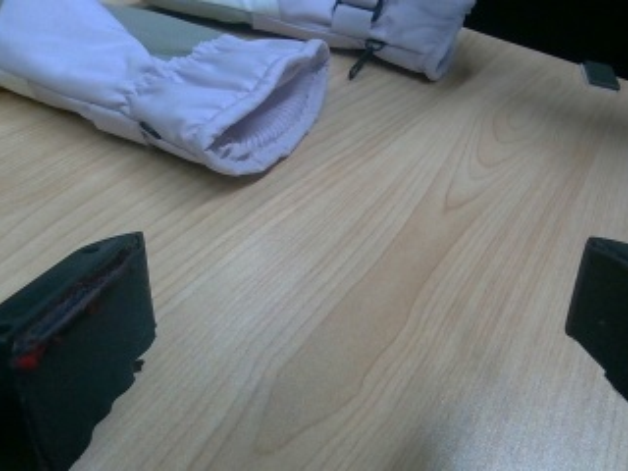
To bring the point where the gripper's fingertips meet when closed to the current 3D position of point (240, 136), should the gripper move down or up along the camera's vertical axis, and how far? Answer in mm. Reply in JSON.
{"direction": "up", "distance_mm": 50}

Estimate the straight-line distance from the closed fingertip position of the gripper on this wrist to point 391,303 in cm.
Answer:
4.4

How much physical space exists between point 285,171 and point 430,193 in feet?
0.226

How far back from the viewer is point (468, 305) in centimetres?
15.4

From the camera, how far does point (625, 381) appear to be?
0.074 metres

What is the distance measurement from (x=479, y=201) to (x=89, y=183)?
17.4 cm

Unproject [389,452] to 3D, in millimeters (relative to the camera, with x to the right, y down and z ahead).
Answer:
(21, 59, 115)

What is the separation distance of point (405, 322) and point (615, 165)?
0.575ft

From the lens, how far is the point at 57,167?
0.609 feet

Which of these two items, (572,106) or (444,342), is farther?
(572,106)

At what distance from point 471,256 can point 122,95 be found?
15.8cm

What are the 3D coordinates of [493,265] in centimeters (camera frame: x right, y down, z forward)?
(7.2, 1.2, 16.9)

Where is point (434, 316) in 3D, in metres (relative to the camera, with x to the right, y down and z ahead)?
(0.042, 0.029, 0.149)

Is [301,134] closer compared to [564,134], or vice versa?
[301,134]

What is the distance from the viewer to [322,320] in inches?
5.64

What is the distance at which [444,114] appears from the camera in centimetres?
25.4

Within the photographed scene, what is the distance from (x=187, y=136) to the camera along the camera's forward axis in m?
0.163

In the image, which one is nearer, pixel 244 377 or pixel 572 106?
pixel 244 377

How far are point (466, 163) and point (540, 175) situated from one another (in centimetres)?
3.9

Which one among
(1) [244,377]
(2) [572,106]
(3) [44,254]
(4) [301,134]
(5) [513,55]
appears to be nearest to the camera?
(1) [244,377]

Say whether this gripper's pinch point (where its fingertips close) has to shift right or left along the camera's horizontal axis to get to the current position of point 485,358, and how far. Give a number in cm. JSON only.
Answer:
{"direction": "right", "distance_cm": 4.5}

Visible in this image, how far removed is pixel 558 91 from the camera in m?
0.290

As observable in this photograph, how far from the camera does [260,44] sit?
222 millimetres

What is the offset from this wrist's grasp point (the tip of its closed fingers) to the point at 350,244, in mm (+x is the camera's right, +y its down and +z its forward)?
(3, -4, 57)

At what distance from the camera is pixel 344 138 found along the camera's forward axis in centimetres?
22.5

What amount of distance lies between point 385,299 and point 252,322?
48 millimetres

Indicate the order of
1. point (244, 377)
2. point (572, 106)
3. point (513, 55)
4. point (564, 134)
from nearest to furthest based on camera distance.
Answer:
point (244, 377)
point (564, 134)
point (572, 106)
point (513, 55)
